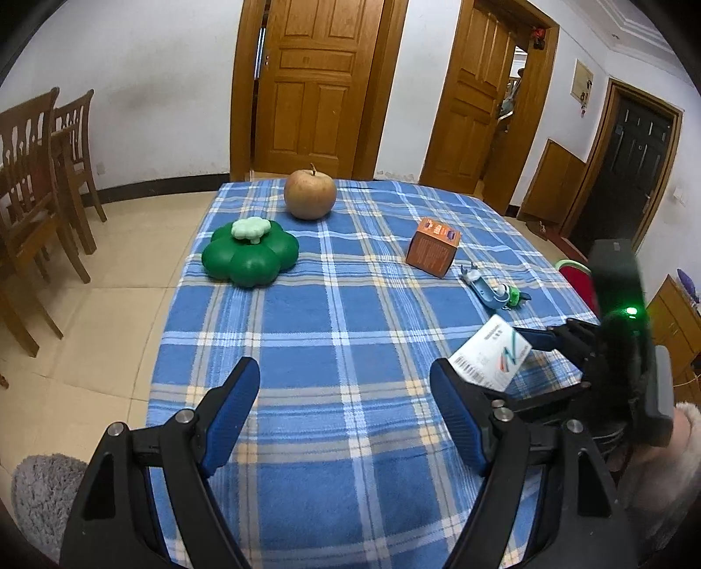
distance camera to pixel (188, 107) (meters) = 1.16
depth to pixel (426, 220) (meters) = 0.29
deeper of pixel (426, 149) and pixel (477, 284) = pixel (426, 149)
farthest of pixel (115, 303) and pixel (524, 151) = pixel (524, 151)
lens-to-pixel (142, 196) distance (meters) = 1.46
